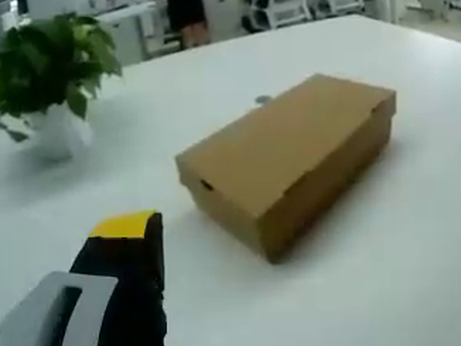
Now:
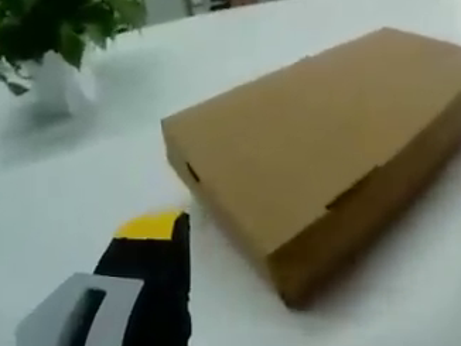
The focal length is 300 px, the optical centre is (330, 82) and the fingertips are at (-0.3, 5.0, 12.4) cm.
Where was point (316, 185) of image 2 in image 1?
[276, 181]
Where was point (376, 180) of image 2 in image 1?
[310, 178]
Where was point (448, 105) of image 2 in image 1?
[355, 131]
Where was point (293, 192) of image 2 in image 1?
[265, 187]
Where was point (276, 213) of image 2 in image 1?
[258, 194]
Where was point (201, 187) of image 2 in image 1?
[213, 192]
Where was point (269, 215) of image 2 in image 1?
[254, 195]
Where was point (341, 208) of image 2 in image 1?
[292, 194]
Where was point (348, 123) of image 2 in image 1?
[292, 148]
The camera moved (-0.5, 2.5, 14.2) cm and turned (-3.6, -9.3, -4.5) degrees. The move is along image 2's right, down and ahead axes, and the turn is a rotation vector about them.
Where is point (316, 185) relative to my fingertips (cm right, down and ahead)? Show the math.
Same point in image 1: (276, 181)
Lens distortion: too large to triangulate
Depth: about 15.1 cm
Right of the camera: about -0.8 cm
Down from the camera: about 5.4 cm
From the fingertips = (right, down, depth) - fingertips = (-0.8, 5.4, 15.1) - (-0.3, 5.0, 12.4) = (-0.5, 0.4, 2.7) cm
Between the fingers? no
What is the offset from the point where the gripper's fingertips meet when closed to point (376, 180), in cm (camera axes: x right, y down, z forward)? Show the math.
Same point in image 1: (310, 178)
Lens distortion: too large to triangulate
Depth: about 16.4 cm
Right of the camera: about 2.7 cm
Down from the camera: about 5.6 cm
From the fingertips = (right, down, depth) - fingertips = (2.7, 5.6, 16.4) - (-0.3, 5.0, 12.4) = (3.0, 0.6, 4.0) cm
Between the fingers? no
